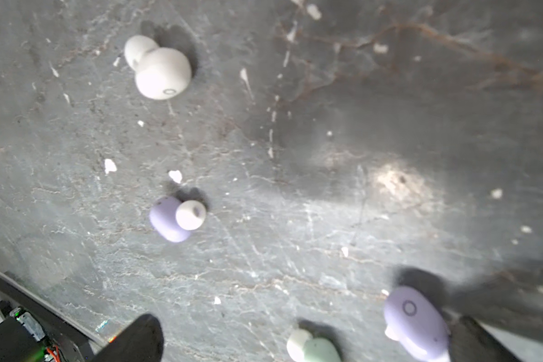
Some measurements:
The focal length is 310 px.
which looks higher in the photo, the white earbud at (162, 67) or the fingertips The white earbud at (162, 67)
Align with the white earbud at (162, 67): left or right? Left
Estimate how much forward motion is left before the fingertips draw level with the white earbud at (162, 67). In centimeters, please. 4.4 centimeters
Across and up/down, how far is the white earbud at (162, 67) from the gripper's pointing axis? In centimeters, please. Left 4.7 centimeters, up 6.6 centimeters
